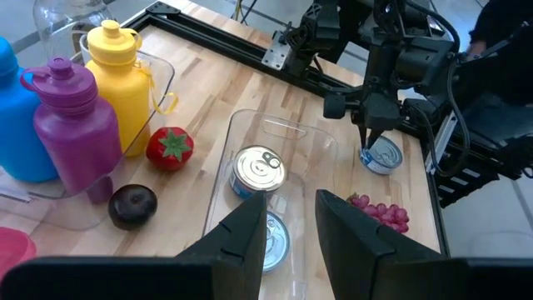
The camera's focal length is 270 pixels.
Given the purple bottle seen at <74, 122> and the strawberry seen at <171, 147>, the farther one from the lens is the strawberry.
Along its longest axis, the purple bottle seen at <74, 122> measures 134 millimeters.
